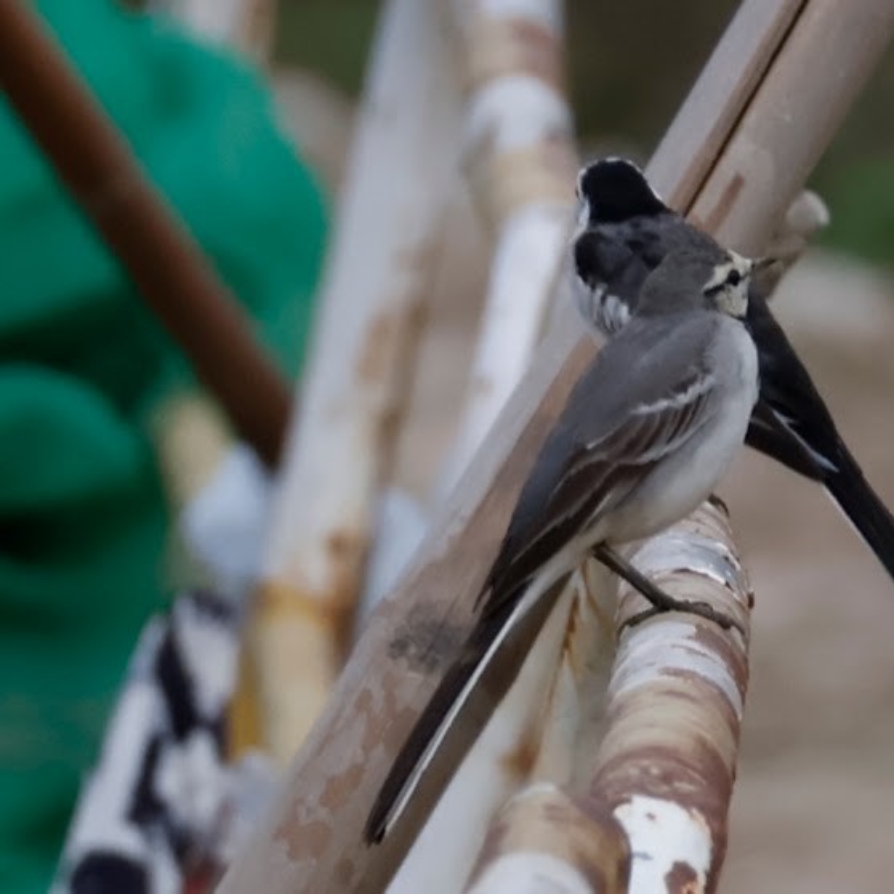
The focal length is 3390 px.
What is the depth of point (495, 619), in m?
0.808
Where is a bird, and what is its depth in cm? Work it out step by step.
Location: (604, 486)
Edge pixels: (369, 841), (753, 260)
Apparent size = √((753 − 369)² + (841 − 260)²) = 696 px
Actual size ≈ 17.0 cm
Distance = focal length × actual size / apparent size = 3390 × 17.0 / 696 = 82.8 cm
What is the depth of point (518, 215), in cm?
116.1
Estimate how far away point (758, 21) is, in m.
0.914
